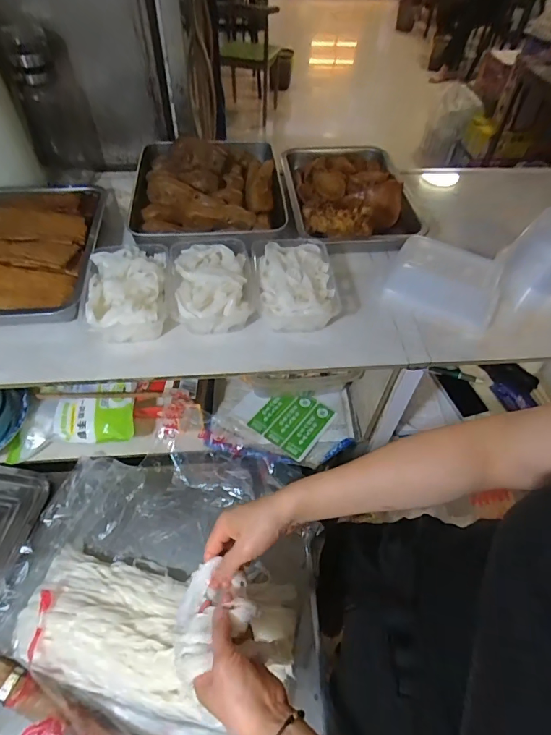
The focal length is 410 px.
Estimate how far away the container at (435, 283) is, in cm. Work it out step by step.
Edge pixels: (392, 265), (498, 301)
Actual size: about 15.7 cm
Size in the image = sqrt((498 - 392)^2 + (301 - 265)^2) = 112 px
Distance from the camera = focal length * actual size / size in the image = 410 * 15.7 / 112 = 57.5 cm
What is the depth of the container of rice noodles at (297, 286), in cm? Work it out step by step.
Edge pixels: (296, 240), (296, 332)
Actual size: about 13.1 cm
Size in the image = 332 - 240 = 92 px
Distance from the camera = focal length * actual size / size in the image = 410 * 13.1 / 92 = 58.4 cm
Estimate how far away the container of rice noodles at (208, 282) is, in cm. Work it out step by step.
Edge pixels: (212, 243), (212, 334)
Actual size: about 12.9 cm
Size in the image = 334 - 243 = 91 px
Distance from the camera = focal length * actual size / size in the image = 410 * 12.9 / 91 = 58.1 cm
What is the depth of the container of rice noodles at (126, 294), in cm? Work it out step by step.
Edge pixels: (126, 246), (126, 342)
Actual size: about 13.4 cm
Size in the image = 342 - 246 = 96 px
Distance from the camera = focal length * actual size / size in the image = 410 * 13.4 / 96 = 57.2 cm
